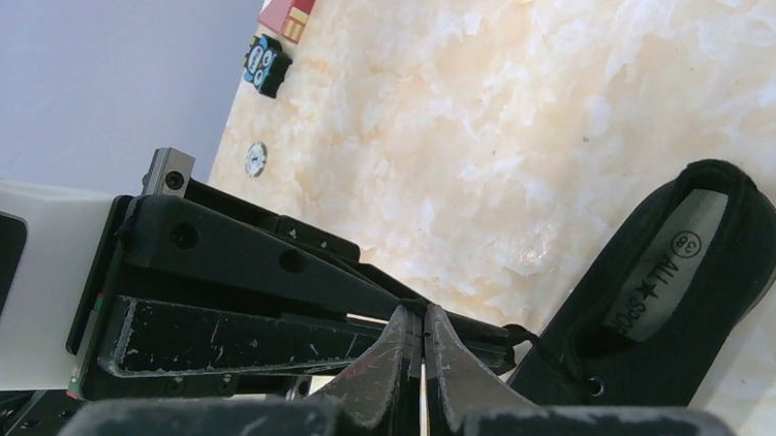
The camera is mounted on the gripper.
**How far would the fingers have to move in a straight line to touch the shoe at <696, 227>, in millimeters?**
roughly 143 mm

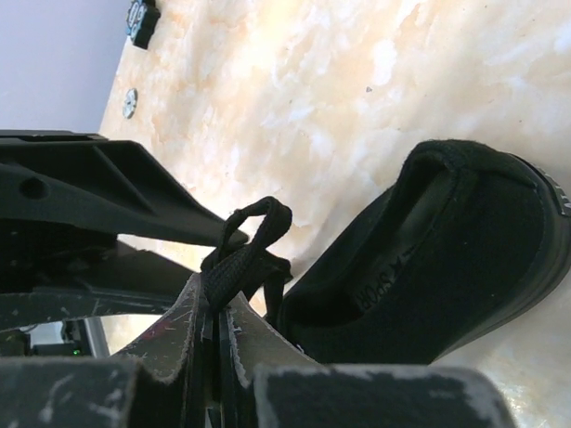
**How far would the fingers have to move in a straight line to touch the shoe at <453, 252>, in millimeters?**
roughly 80 mm

